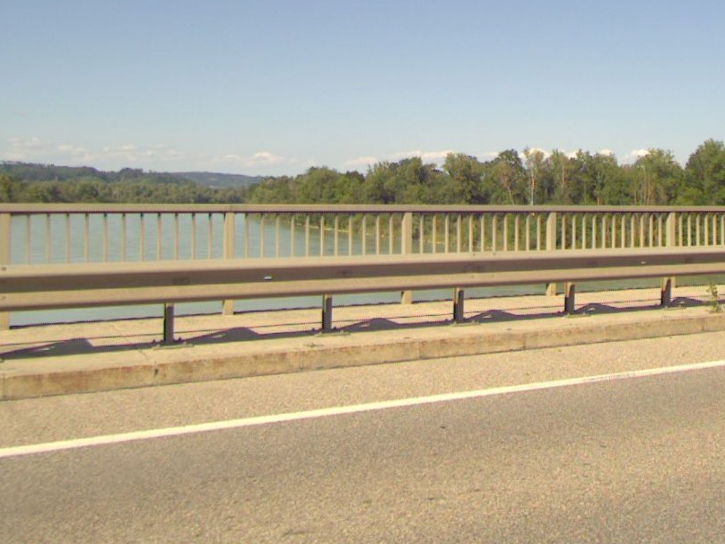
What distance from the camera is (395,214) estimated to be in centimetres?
917

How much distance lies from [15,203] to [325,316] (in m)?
2.70

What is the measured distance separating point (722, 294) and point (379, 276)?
417cm

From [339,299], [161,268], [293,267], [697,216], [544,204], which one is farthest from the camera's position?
[697,216]

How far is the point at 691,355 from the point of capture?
23.8 ft

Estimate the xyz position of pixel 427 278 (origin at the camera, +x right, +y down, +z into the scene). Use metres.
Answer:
(0.57, 0.05, 7.61)

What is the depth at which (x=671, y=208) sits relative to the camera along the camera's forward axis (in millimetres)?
10808

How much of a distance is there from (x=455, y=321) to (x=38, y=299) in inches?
134

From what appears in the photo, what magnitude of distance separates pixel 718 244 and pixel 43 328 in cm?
668

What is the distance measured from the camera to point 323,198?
8677mm

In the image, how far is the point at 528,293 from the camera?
9607mm

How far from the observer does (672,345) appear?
7.66 m

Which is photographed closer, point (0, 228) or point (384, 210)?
point (0, 228)

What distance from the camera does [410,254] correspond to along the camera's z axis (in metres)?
7.48

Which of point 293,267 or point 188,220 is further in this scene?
point 188,220

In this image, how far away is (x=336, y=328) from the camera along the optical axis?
7.45m

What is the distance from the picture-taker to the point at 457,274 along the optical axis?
25.4 feet

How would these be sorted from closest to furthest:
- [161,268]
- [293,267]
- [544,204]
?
[161,268], [293,267], [544,204]

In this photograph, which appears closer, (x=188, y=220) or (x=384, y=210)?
(x=188, y=220)

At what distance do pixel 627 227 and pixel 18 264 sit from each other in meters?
7.17

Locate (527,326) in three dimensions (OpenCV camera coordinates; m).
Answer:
(1.48, 0.46, 7.89)

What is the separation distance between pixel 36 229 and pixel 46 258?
4.88ft

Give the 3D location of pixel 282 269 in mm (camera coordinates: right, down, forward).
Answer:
(-625, -28, 7074)
